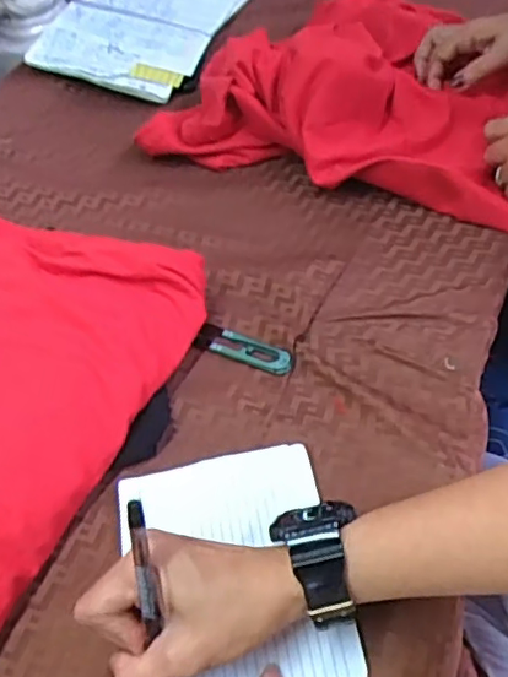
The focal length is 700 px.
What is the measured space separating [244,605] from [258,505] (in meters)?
0.10

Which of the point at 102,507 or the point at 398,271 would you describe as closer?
the point at 102,507

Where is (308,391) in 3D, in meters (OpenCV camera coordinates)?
(0.041, 0.040, 0.522)

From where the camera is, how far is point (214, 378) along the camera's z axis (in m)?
0.54

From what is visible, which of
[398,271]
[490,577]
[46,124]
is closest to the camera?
[490,577]

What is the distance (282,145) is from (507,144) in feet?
0.71

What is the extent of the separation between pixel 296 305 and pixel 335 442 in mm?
131

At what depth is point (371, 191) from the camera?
2.179ft

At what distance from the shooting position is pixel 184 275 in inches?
21.51

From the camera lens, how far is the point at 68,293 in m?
0.54

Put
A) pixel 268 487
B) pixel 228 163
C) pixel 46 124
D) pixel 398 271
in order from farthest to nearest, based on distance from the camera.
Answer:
1. pixel 46 124
2. pixel 228 163
3. pixel 398 271
4. pixel 268 487

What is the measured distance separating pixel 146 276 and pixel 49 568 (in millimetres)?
219

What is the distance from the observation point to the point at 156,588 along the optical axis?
363 mm

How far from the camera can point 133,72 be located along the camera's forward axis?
814mm

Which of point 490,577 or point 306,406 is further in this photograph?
point 306,406

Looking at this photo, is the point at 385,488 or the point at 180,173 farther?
the point at 180,173

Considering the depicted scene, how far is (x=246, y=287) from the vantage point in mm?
602

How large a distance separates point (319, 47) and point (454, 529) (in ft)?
1.67

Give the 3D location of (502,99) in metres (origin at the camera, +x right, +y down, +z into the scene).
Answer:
(0.245, -0.234, 0.682)

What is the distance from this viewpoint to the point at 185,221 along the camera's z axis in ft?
2.22

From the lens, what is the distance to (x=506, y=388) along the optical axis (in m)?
0.81

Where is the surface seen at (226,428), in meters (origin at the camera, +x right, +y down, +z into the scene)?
(-0.020, 0.066, 0.510)

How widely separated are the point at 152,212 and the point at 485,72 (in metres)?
0.34
